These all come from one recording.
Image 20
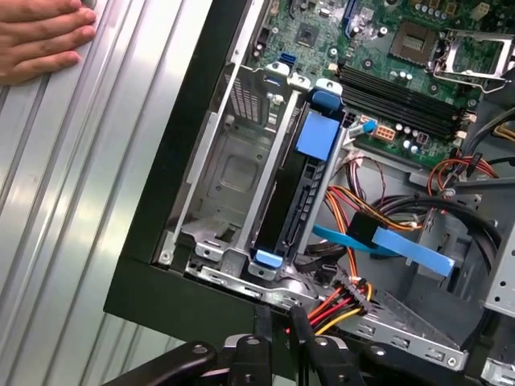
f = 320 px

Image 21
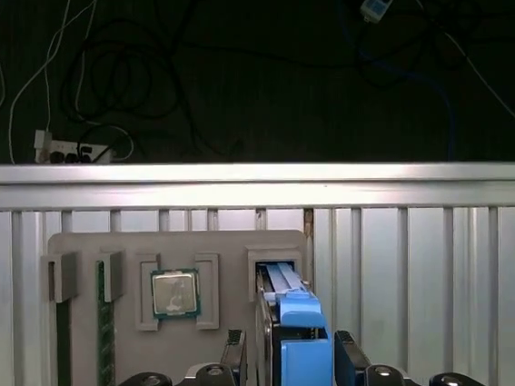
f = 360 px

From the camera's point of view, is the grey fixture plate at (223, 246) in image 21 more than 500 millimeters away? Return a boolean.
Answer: false
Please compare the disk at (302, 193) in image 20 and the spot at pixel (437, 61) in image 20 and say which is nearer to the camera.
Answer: The disk at (302, 193) in image 20 is closer to the camera.
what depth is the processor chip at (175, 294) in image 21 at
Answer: Estimated at 274 millimeters.
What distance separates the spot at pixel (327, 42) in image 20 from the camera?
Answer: 338 millimeters, roughly.
